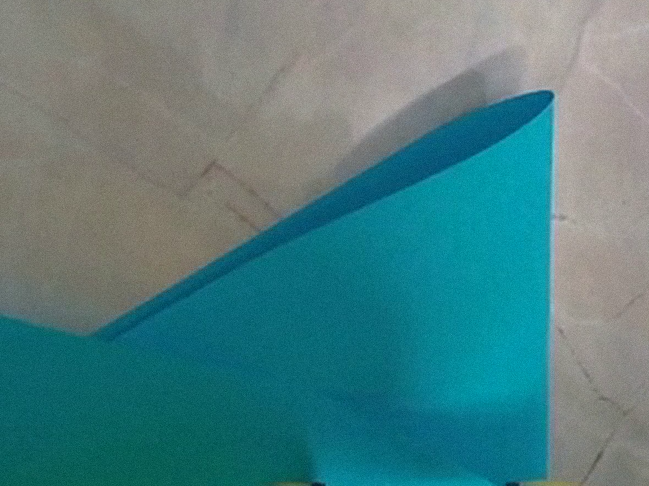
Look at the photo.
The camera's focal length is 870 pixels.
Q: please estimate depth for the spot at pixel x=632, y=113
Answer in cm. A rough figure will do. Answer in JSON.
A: {"answer_cm": 12}
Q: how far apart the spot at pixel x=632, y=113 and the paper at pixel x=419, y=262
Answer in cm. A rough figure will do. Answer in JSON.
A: {"answer_cm": 5}
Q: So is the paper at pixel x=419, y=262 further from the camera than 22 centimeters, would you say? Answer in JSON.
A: {"answer": false}
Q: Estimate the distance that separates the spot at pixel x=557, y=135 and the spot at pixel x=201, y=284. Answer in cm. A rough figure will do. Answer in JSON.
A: {"answer_cm": 6}
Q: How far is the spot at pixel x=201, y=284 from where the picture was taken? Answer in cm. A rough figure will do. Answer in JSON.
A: {"answer_cm": 8}
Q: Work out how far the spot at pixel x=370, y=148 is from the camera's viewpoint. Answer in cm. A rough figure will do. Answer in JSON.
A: {"answer_cm": 9}
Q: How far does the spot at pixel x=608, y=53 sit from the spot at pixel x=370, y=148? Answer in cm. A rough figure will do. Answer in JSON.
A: {"answer_cm": 5}
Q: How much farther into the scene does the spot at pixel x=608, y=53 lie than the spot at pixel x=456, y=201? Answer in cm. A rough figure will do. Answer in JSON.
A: {"answer_cm": 2}
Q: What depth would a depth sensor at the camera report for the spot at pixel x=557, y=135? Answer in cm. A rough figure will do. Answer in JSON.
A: {"answer_cm": 11}
